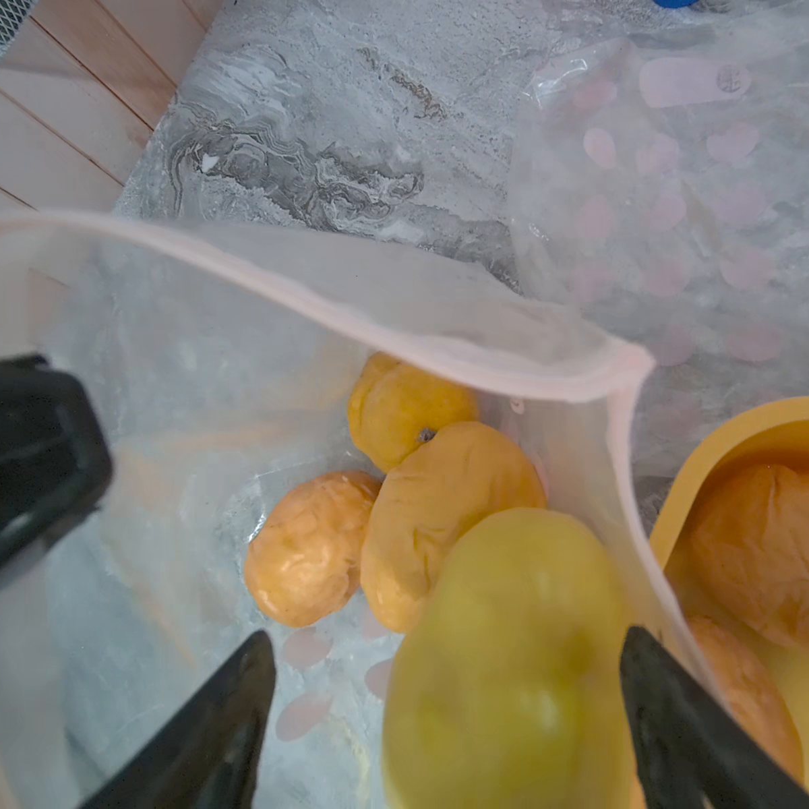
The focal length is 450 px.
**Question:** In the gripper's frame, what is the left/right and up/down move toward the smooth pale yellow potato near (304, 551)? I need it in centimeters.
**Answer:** Go 6.8 cm left and 6.1 cm down.

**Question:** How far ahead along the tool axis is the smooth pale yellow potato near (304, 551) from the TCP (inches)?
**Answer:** Something like 3.6 in.

